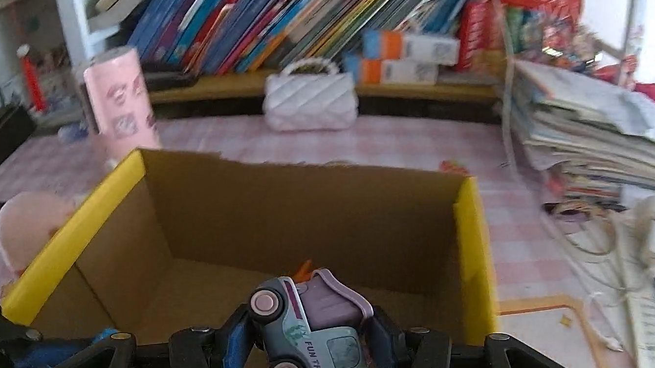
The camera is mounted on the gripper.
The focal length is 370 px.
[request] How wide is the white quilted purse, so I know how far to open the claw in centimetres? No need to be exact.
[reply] 12
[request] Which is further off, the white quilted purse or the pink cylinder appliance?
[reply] white quilted purse
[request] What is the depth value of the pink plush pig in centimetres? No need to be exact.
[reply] 28
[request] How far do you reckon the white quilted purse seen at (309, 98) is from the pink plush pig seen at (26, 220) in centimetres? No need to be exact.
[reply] 37
